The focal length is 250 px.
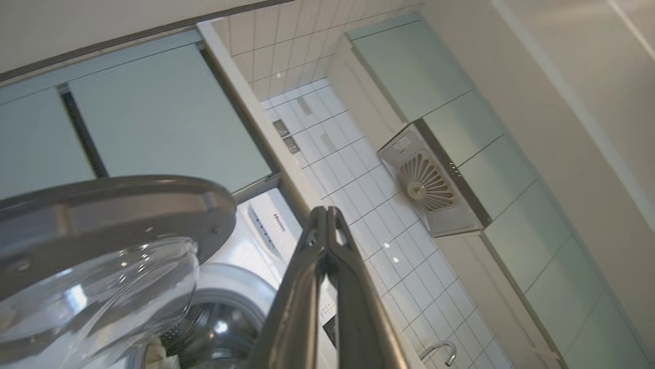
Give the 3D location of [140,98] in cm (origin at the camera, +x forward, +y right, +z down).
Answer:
(69.6, -53.1, -22.9)

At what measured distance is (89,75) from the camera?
682 millimetres

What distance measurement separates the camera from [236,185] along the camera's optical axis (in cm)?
68.5

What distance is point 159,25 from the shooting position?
0.78m

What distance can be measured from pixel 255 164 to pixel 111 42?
57.7 centimetres

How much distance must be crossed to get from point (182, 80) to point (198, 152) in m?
0.25

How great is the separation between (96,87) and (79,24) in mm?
174

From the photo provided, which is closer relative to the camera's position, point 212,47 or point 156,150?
point 156,150

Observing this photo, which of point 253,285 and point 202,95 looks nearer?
point 253,285

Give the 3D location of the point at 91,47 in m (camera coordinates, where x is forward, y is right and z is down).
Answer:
(0.692, -0.690, -0.385)

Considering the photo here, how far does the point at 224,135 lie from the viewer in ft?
2.37

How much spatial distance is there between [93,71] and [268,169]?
582mm

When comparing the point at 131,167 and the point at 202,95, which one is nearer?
the point at 131,167

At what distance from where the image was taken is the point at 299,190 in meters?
0.71

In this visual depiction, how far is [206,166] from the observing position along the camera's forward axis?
0.68 metres

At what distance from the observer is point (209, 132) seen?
2.339 feet

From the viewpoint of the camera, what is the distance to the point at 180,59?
0.77 metres
